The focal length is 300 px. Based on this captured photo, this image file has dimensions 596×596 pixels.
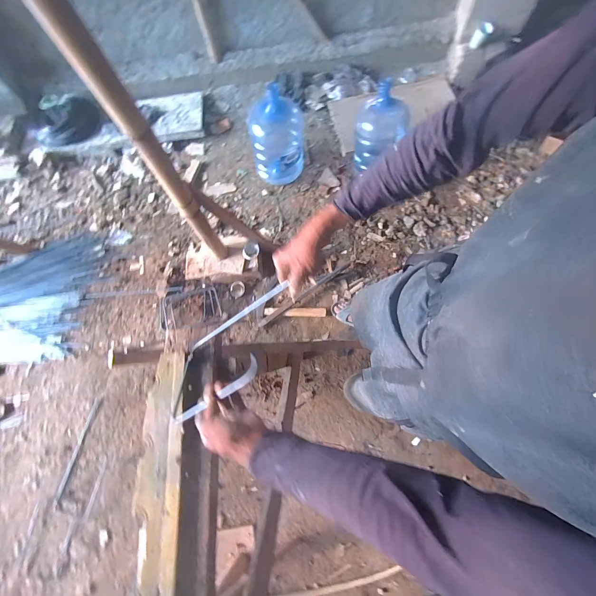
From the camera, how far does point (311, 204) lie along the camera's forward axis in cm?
185.0

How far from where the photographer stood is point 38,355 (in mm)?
1546

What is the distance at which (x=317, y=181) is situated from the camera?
1.914 meters

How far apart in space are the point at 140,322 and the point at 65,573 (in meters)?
1.052

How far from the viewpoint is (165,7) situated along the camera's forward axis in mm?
1906

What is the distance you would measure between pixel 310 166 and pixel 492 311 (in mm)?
1878

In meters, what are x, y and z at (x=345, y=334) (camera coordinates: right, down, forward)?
(0.240, 0.185, 1.514)

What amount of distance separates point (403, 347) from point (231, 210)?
1593 millimetres

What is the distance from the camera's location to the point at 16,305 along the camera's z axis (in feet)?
5.315

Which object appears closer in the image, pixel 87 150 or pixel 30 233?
pixel 30 233

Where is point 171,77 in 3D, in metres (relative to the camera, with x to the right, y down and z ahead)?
(-0.910, -1.589, 2.176)

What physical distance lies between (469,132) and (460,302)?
0.704ft

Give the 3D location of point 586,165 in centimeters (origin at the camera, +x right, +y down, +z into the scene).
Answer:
(20.0, -9.2, 21.0)

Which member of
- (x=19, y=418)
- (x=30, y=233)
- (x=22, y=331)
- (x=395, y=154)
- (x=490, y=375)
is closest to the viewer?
(x=490, y=375)

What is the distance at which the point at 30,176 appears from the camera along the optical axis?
201.5cm

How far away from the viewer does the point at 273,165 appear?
175.5cm

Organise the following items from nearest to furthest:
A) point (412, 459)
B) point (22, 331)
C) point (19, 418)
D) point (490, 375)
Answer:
point (490, 375)
point (412, 459)
point (19, 418)
point (22, 331)

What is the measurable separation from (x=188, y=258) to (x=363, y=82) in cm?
173.7

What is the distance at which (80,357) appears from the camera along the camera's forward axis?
5.056 feet

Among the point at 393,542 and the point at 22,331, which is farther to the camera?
the point at 22,331

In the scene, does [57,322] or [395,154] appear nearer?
[395,154]

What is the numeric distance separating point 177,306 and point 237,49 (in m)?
1.800

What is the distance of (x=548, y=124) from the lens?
273 mm
